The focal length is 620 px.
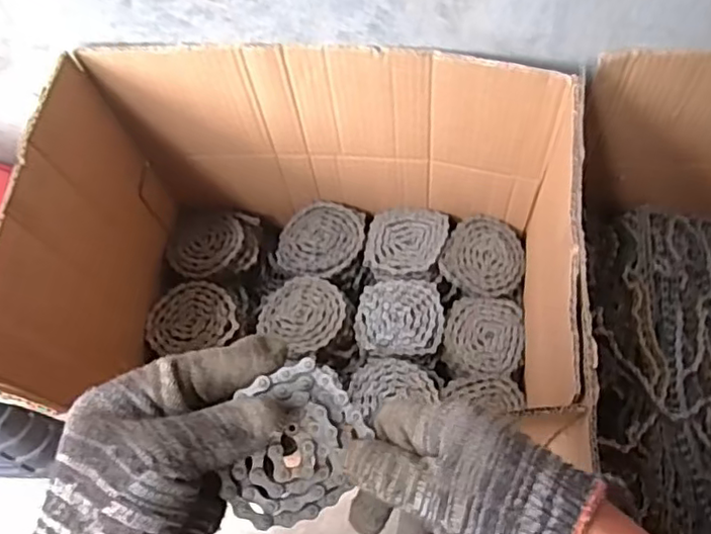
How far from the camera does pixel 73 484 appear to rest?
0.28m

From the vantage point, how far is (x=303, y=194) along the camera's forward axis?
0.77 metres

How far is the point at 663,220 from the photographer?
2.326ft

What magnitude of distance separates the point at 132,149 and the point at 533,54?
1.362 ft

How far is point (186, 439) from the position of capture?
294 mm

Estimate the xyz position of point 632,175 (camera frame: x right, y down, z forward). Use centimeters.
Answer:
(31.2, -10.3, 67.5)

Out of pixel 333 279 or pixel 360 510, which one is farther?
pixel 333 279

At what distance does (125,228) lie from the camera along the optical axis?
2.248 feet

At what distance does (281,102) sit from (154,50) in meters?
0.12

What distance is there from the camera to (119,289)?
69.2cm

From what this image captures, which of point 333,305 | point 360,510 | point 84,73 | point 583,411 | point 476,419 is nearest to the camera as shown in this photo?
point 476,419

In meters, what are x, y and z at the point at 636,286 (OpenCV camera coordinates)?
(0.319, 0.022, 0.671)

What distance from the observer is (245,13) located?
0.55 meters

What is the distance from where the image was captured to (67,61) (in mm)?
580

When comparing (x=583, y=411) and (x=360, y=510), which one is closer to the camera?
(x=360, y=510)

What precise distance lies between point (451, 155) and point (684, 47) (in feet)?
0.79

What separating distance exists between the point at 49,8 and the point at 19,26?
41 mm

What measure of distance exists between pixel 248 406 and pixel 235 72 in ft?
1.27

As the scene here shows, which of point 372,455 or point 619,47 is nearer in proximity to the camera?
point 372,455

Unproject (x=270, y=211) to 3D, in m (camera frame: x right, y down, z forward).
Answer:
(-0.105, -0.068, 0.815)

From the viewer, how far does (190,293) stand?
29.39 inches

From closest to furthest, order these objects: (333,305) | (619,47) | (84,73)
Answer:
(619,47)
(84,73)
(333,305)

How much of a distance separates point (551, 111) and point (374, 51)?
170 millimetres
